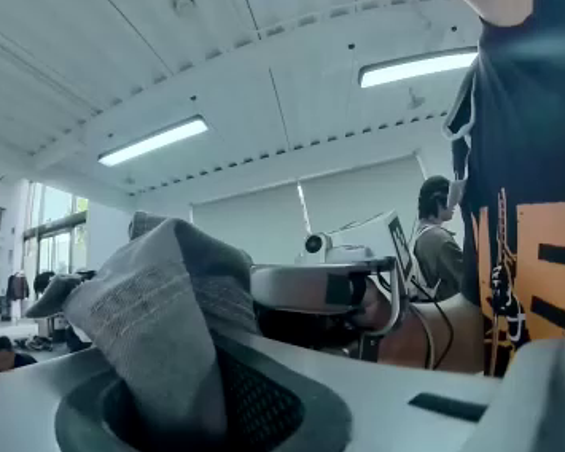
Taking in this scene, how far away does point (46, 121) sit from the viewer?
1517mm

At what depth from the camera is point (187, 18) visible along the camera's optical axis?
1234 mm

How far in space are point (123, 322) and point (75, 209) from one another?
525.5 centimetres

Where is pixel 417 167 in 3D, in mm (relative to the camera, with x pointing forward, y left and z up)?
(3799, -2163, 860)

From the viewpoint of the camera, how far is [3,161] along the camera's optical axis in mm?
1456

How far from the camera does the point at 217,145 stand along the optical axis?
9.843ft

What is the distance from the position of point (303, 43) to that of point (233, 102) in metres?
0.895

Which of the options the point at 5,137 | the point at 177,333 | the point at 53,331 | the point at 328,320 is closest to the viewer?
the point at 177,333

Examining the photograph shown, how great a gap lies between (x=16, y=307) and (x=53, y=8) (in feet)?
18.719

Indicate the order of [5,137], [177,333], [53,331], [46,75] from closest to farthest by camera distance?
[177,333] < [46,75] < [5,137] < [53,331]

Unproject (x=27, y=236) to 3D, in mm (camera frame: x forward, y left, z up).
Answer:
(3211, 5258, -332)

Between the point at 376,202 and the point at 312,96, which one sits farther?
the point at 376,202

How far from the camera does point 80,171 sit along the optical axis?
100.27 inches

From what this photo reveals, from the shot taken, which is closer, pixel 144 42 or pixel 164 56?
pixel 144 42

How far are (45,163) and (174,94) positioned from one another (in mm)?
1866

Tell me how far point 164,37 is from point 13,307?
5.920 meters

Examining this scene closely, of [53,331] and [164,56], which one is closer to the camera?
[164,56]

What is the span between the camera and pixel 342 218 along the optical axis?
3.784 m

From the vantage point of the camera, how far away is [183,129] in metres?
1.876

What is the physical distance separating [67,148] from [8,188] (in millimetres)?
3601

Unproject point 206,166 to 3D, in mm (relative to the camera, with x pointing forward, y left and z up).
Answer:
(3497, 1136, 927)

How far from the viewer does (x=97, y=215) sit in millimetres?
3294

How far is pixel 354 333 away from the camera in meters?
0.217
